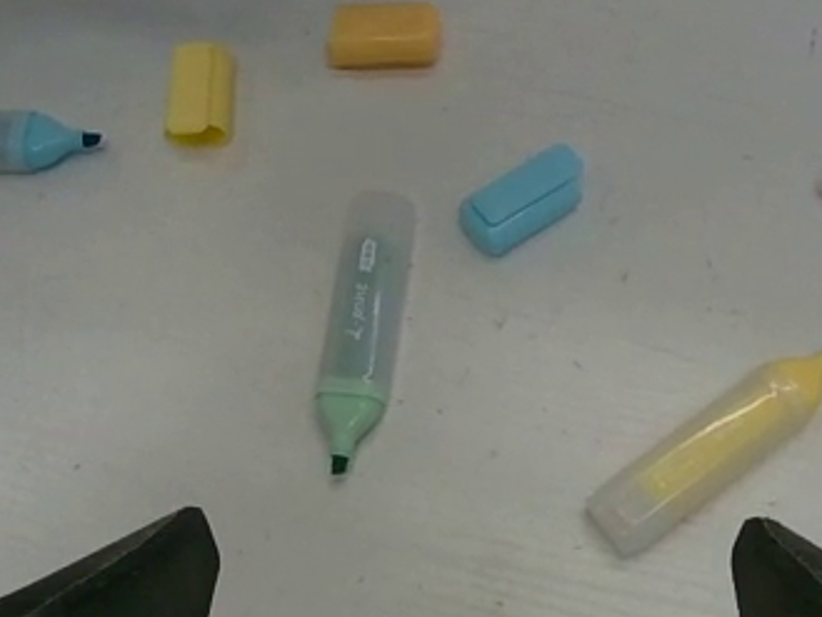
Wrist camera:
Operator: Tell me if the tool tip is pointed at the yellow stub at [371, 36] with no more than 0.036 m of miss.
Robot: No
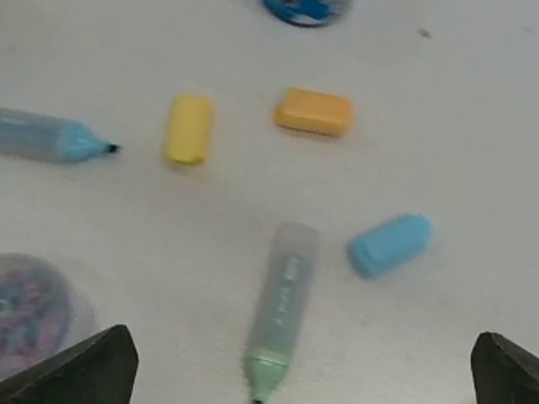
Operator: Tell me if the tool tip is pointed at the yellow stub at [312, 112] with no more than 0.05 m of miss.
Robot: No
